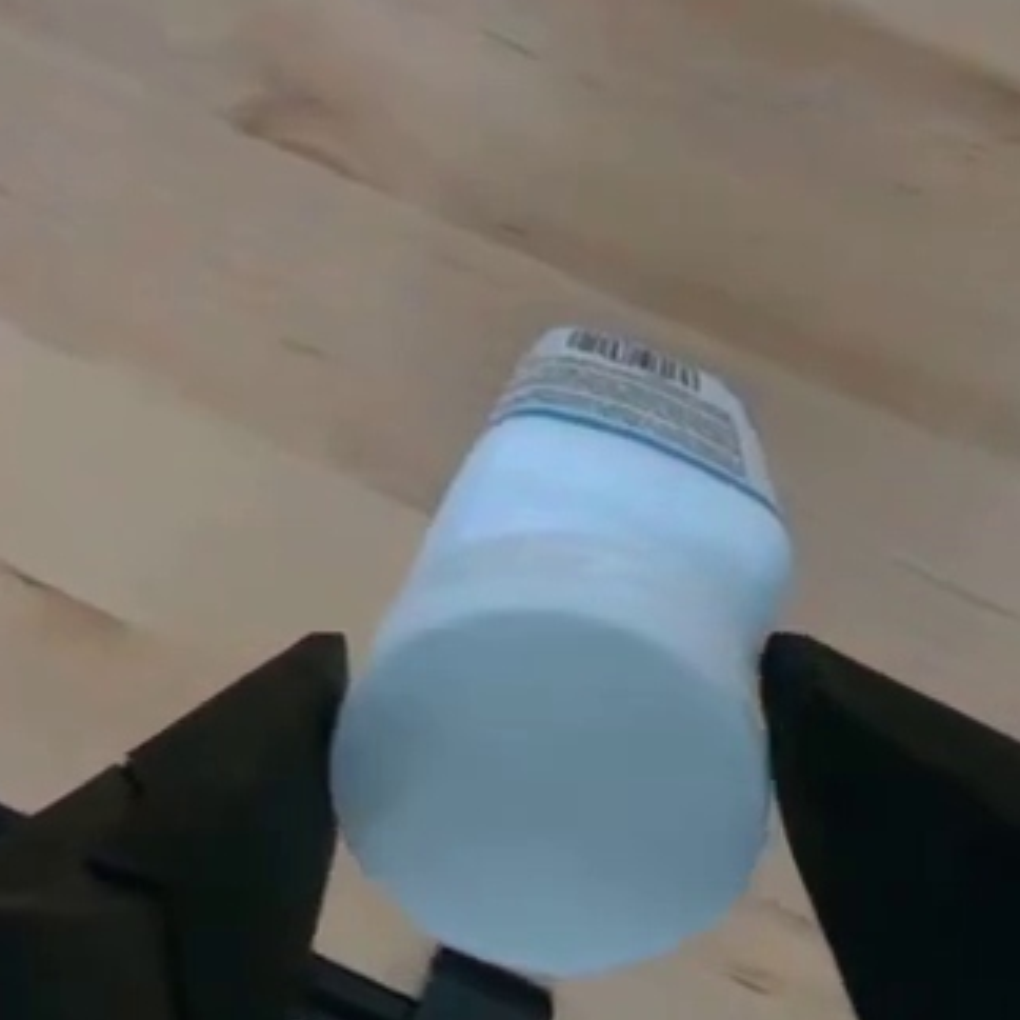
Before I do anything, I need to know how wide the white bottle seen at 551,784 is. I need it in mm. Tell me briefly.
To grasp the white bottle seen at 551,784, the gripper must open about 34 millimeters.
